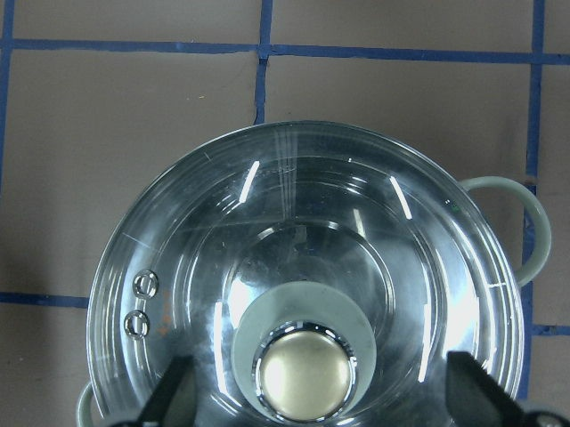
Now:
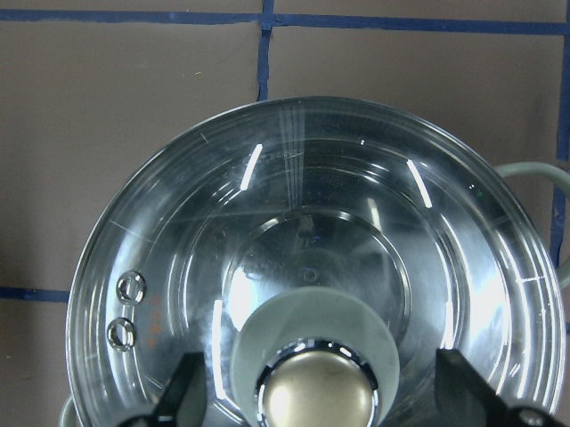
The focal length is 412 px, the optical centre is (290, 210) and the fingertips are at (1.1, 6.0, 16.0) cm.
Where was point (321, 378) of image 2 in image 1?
[308, 353]
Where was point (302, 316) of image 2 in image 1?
[292, 303]
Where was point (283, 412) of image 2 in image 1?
[276, 382]
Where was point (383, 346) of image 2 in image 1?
[362, 331]
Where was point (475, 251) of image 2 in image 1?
[451, 258]
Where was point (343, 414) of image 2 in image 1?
[326, 382]
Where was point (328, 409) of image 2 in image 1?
[313, 379]
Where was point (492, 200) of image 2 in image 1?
[461, 213]
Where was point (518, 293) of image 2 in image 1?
[486, 297]
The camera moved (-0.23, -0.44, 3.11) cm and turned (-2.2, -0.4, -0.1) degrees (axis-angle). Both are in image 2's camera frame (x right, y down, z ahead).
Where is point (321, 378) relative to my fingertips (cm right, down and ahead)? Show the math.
Match in image 1: (308, 353)
Lens distortion: small
Without the rotation = (308, 353) rotated by (2.2, 0.4, 0.1) degrees = (310, 336)
Parallax in y = 336 − 378 = -42 px
Pixels from centre = 336 − 210 = 126 px
Depth = (focal length × move down − pixels from centre × move ahead) / parallax = (412 × (-0.44) − 126 × 3.11) / (-42) = (-181.28 − 391.86) / (-42) = -573.14 / (-42) = 13.6 cm
Right of the camera = (x − centre x) × depth / focal length = (321 − 290) × 13.6 / 412 = 1.0 cm
Down from the camera = (y − centre y) × depth / focal length = (378 − 210) × 13.6 / 412 = 5.5 cm
Offset = (right, down, depth) − fingertips = (1.0, 5.5, 13.6) − (1.1, 6.0, 16.0) = (-0.1, -0.5, -2.4) cm
If I closed now, would that point be between the fingertips? yes
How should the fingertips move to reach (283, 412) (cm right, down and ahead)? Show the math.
Match in image 1: (276, 382)
Lens distortion: small
Without the rotation = (276, 382) rotated by (2.2, 0.4, 0.1) degrees = (279, 364)
Parallax in y = 364 − 412 = -48 px
Pixels from centre = 364 − 210 = 154 px
Depth = (focal length × move down − pixels from centre × move ahead) / parallax = (412 × (-0.44) − 154 × 3.11) / (-48) = (-181.28 − 478.94) / (-48) = -660.22 / (-48) = 13.8 cm
Right of the camera = (x − centre x) × depth / focal length = (283 − 290) × 13.8 / 412 = -0.2 cm
Down from the camera = (y − centre y) × depth / focal length = (412 − 210) × 13.8 / 412 = 6.8 cm
Offset = (right, down, depth) − fingertips = (-0.2, 6.8, 13.8) − (1.1, 6.0, 16.0) = (-1.3, 0.8, -2.2) cm
If I closed now, would that point be between the fingertips? yes
